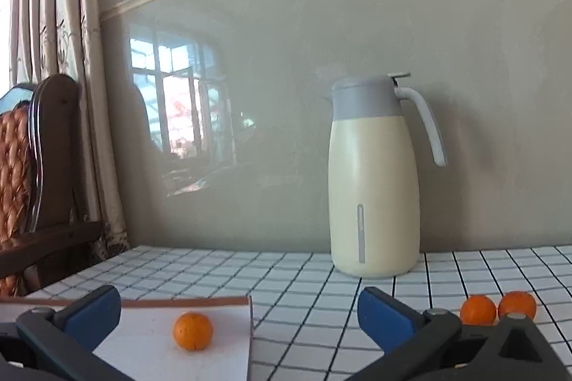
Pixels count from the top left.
> To wedge a folded napkin into the gap between the cream thermos jug and the small orange at x=193, y=329, which side of the cream thermos jug should it go against, from the camera's view: right or left?
left
> If the wrist camera were aimed at the cream thermos jug, which way should it pan to aim at the small orange at x=193, y=329, right or left?
left
